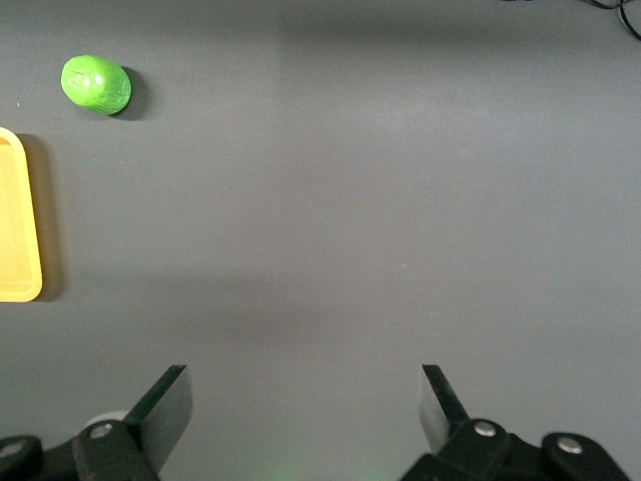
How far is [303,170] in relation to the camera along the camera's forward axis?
0.57 meters

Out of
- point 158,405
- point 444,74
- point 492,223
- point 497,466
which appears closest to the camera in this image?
point 497,466

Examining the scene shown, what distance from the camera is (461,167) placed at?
560 millimetres

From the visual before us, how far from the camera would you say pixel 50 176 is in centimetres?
59.2

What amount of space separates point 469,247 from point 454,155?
0.14 meters

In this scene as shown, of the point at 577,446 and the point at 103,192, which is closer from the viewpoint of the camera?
the point at 577,446

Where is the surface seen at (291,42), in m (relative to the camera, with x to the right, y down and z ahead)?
(-0.044, -0.279, 0.540)

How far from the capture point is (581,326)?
0.59m

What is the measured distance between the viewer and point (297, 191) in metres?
0.58

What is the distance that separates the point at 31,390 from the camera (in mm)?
663

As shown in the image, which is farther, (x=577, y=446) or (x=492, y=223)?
(x=492, y=223)

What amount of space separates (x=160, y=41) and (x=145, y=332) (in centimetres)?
44.6

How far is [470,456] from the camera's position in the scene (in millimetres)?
94

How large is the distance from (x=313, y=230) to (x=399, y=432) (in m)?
0.37

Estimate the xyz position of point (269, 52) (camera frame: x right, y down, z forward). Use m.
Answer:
(-0.075, -0.267, 0.544)

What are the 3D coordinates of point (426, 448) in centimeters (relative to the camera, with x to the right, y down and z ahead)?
(17.3, 34.7, 64.6)

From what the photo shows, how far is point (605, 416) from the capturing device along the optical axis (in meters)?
0.62

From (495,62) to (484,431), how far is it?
1.833 feet

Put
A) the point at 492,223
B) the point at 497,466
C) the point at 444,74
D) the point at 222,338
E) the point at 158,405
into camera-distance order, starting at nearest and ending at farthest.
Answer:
the point at 497,466 < the point at 158,405 < the point at 444,74 < the point at 492,223 < the point at 222,338

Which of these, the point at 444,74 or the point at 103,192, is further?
the point at 103,192

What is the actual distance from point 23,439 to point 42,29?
661mm

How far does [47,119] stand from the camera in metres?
0.58

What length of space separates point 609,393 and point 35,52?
3.341 feet
